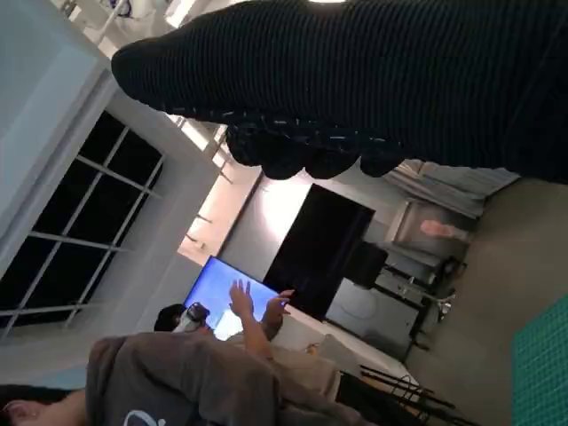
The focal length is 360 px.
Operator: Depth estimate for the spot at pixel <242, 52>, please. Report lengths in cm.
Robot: 7.3 centimetres.
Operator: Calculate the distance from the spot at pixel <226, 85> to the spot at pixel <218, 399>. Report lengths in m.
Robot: 0.573 metres.
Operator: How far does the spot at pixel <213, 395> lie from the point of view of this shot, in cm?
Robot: 55.2 centimetres.
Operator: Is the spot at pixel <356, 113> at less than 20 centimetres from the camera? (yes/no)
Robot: Yes.
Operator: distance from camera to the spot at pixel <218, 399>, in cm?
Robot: 54.7 centimetres.
